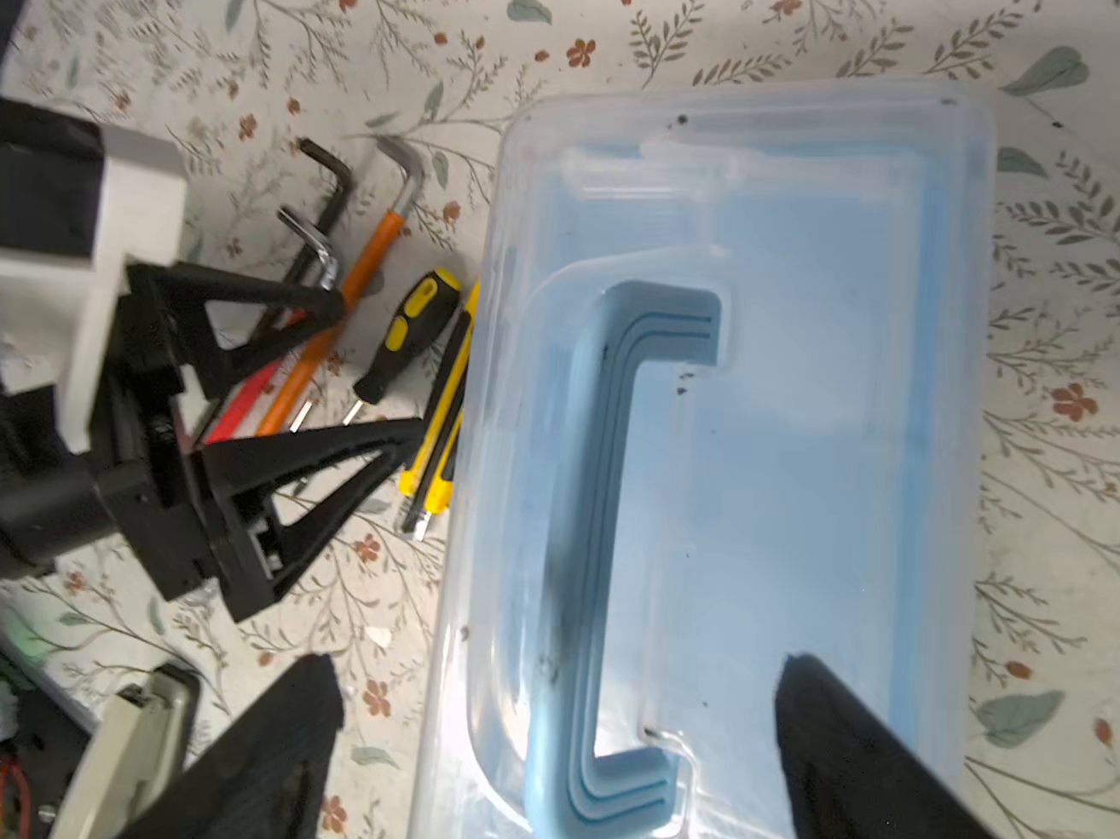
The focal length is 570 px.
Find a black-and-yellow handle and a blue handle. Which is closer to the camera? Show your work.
Black-and-yellow handle: pixel (425, 312), depth ≈ 30.5 cm
Blue handle: pixel (596, 801), depth ≈ 13.0 cm
Comparison: 13.0 < 30.5
Closer to the camera: blue handle
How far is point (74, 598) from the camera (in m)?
0.39
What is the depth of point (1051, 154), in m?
0.24
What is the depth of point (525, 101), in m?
0.33
